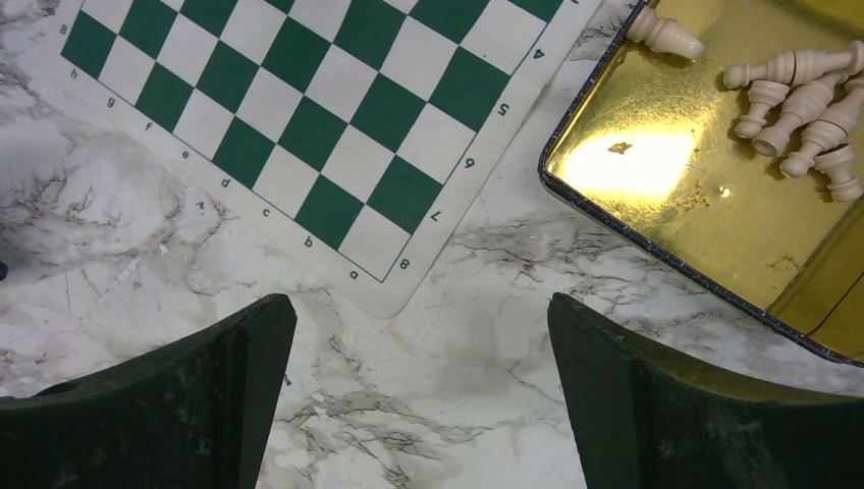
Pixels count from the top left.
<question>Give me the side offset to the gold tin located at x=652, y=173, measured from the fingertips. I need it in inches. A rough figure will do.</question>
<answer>5 inches to the right</answer>
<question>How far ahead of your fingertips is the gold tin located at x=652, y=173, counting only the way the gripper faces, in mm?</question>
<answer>Approximately 107 millimeters</answer>
